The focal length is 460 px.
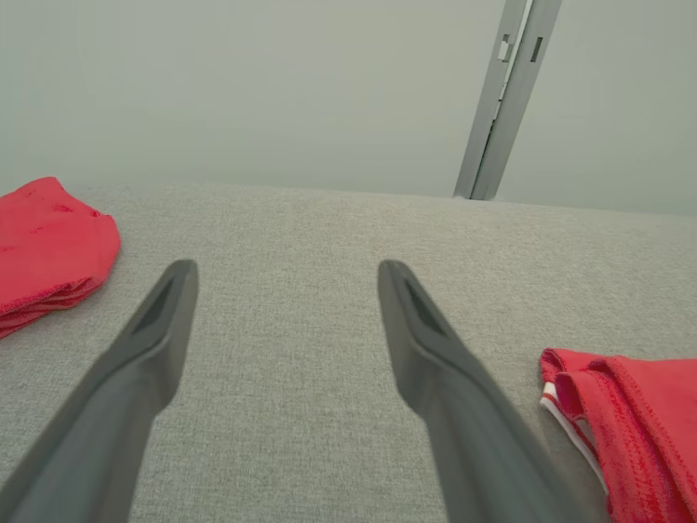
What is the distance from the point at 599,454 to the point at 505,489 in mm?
187

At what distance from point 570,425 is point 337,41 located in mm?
599

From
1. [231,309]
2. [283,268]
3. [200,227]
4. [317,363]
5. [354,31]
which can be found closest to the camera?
[317,363]

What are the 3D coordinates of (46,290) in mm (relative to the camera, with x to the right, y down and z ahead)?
(-179, 18, 243)

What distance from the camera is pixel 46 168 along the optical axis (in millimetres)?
715

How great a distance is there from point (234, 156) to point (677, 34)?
0.683 meters

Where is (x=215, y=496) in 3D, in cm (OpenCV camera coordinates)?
(-6.0, 10.6, 19.7)

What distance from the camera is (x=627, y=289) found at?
37.7 cm

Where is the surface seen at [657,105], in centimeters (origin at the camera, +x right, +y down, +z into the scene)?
(47.3, -24.2, 76.8)

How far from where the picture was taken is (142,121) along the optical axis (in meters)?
0.696

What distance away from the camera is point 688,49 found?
724 millimetres

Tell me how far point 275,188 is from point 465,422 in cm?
42.3

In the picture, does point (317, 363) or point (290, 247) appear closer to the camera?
point (317, 363)

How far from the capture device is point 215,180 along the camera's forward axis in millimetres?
766

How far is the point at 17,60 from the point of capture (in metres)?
0.616

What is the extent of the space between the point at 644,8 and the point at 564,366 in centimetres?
65.7

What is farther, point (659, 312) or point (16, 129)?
point (16, 129)

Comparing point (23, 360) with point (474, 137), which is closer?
point (23, 360)

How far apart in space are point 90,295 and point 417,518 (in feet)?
0.776

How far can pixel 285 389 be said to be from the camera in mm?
247

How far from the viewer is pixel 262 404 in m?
0.238

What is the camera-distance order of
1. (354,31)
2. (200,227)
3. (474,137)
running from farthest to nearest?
(474,137) > (354,31) > (200,227)

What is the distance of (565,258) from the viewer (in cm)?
40.7
